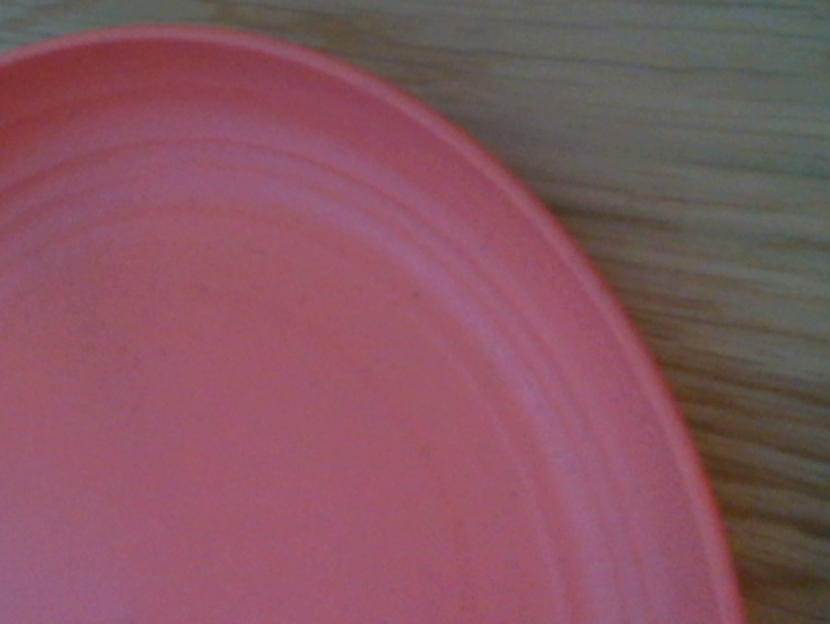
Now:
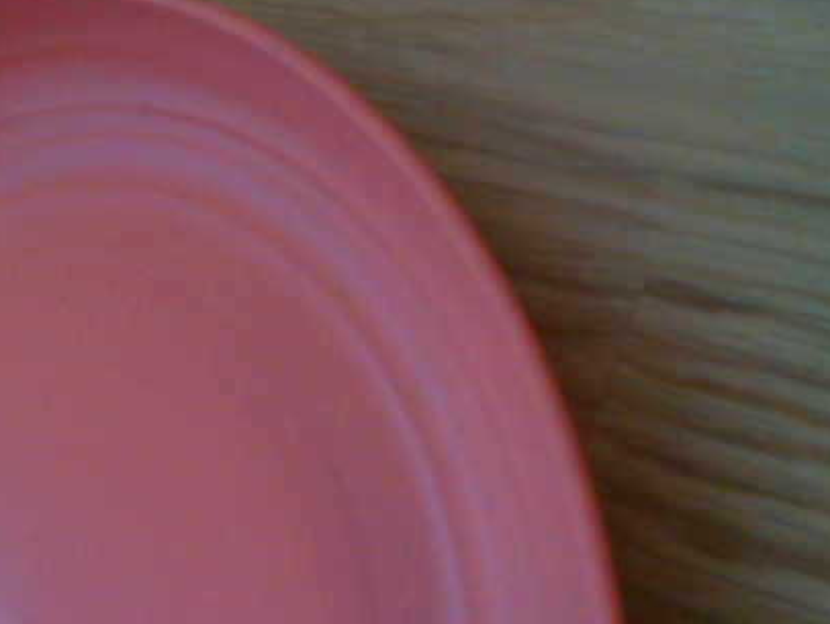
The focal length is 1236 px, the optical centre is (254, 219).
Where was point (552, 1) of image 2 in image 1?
[428, 67]
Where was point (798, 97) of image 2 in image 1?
[616, 143]
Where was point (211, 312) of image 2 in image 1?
[154, 327]
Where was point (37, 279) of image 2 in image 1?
out of view
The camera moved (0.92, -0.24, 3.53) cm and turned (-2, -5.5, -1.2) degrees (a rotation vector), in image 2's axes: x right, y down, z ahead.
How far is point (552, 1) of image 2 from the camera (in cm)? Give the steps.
Match in image 1: (428, 67)
Lens distortion: small
With the camera's turn undone = (428, 67) rotated by (2, 5.5, 1.2) degrees = (556, 25)
Parallax in y = 25 - 1 = 24 px
Pixels from centre = 25 - 219 = -194 px
Depth = (focal length × move down - pixels from centre × move ahead) / parallax = (1236 × (-0.24) - (-194) × 3.53) / 24 = (-296.64 - (-684.82)) / 24 = 388.18 / 24 = 16.2 cm
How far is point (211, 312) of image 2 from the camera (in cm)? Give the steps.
Match in image 1: (154, 327)
Lens distortion: small
With the camera's turn undone = (154, 327) rotated by (2, 5.5, 1.2) degrees = (271, 282)
Parallax in x = 271 - 211 = 60 px
Pixels from centre = 271 - 254 = 17 px
Depth = (focal length × move right - pixels from centre × move ahead) / parallax = (1236 × 0.92 - 17 × 3.53) / 60 = (1137.12 - 60.01) / 60 = 1077.11 / 60 = 18.0 cm
